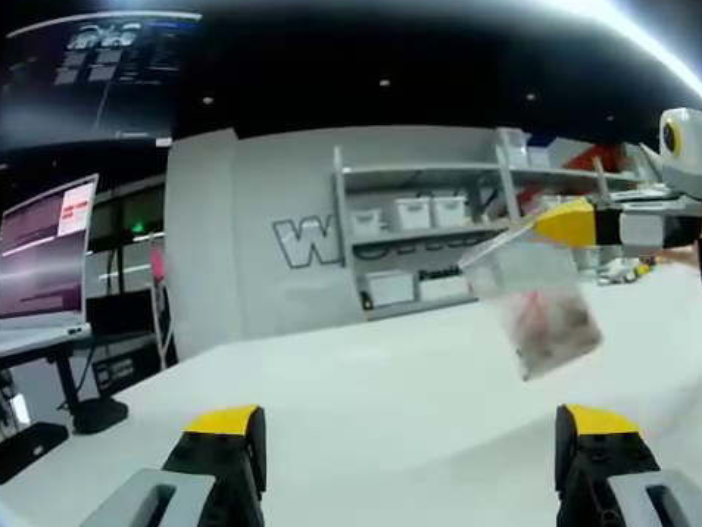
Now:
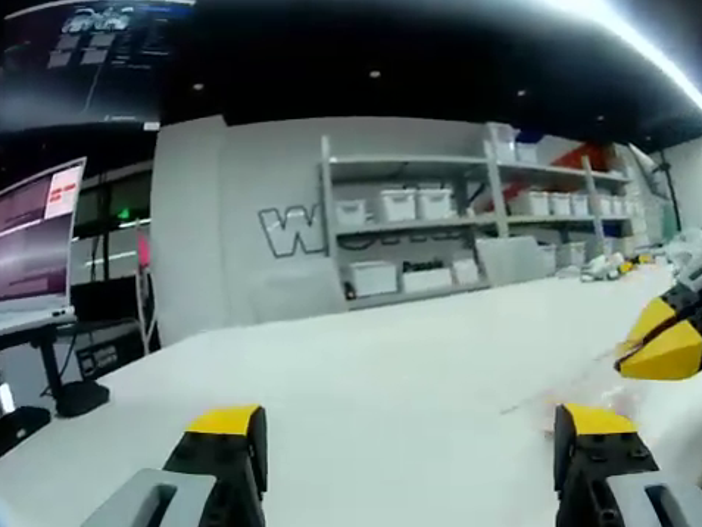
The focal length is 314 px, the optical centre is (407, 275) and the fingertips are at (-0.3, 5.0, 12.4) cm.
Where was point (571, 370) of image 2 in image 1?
[588, 375]
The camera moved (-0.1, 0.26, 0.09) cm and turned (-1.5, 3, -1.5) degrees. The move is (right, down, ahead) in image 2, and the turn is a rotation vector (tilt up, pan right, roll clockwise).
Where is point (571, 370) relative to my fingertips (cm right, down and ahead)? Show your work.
Same point in image 1: (588, 375)
Lens distortion: too large to triangulate
Depth by eye: about 29.3 cm
Right of the camera: about 17.7 cm
Down from the camera: about 10.2 cm
From the fingertips = (right, down, depth) - fingertips = (17.7, 10.2, 29.3) - (-0.3, 5.0, 12.4) = (18.0, 5.2, 16.9) cm
Would closing now pinch that exact spot? no
